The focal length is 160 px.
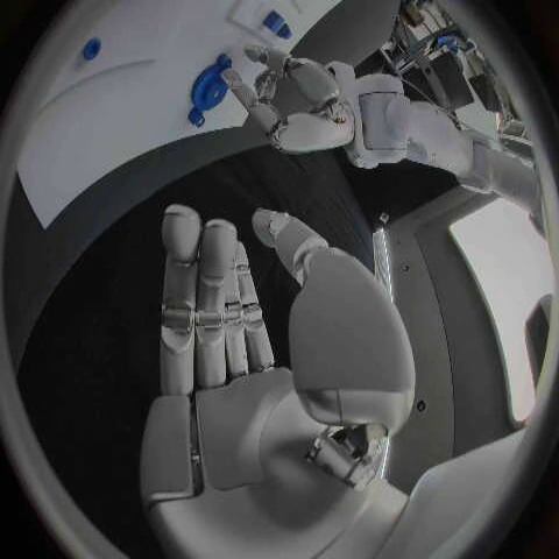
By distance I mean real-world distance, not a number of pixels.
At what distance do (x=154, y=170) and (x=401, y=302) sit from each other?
2.771m

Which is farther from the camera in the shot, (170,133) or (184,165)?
(184,165)

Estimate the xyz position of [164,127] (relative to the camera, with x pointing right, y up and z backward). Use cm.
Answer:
(-14.7, 16.2, -14.0)

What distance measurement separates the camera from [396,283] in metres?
2.102

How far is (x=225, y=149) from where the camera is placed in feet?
1.104

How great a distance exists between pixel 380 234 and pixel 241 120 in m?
3.351

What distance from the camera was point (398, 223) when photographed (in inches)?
97.60

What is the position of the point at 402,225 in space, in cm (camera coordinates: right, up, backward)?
(248.0, 84.1, -239.3)

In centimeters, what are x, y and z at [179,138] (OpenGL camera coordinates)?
(-14.8, 17.6, -17.9)

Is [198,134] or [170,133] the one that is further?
[198,134]

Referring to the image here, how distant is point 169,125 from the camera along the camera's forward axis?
0.470 feet

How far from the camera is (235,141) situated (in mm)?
344

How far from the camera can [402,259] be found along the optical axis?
7.107 ft

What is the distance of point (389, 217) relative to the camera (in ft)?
8.617

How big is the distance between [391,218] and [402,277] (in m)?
1.192

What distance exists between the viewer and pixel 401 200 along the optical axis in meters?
2.310

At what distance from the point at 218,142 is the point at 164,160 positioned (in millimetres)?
142

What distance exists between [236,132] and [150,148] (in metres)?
0.233

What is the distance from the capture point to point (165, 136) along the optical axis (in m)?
0.154

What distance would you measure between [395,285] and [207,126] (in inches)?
111.14
